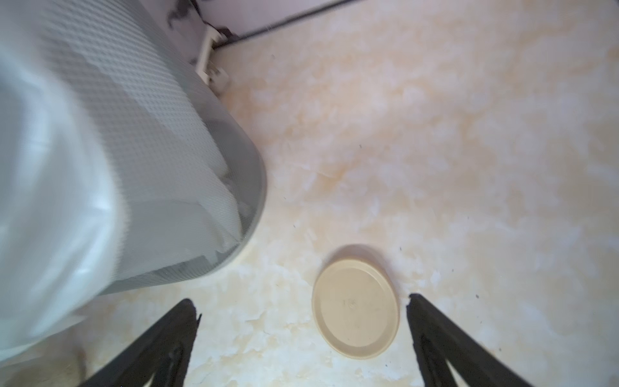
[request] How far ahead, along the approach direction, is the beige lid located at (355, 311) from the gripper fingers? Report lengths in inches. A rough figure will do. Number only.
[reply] 3
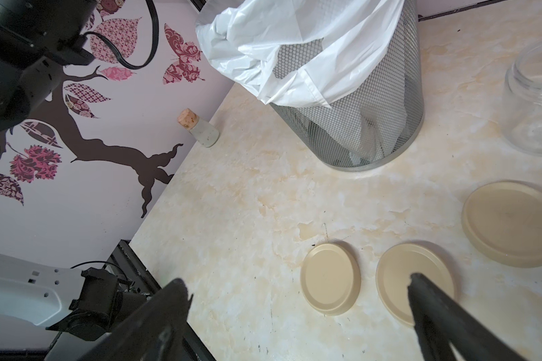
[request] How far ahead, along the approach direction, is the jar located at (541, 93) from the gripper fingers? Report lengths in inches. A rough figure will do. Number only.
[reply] 7
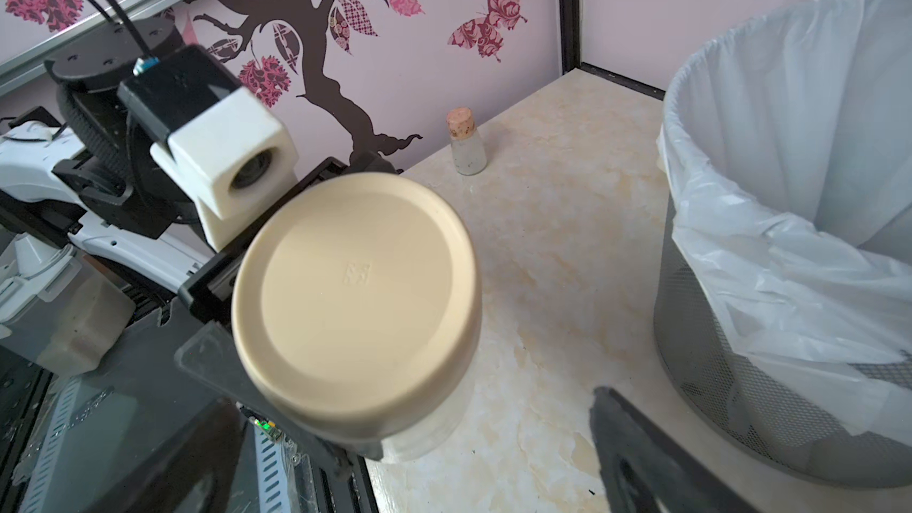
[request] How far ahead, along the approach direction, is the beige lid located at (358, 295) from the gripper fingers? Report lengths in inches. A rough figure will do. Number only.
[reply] 1
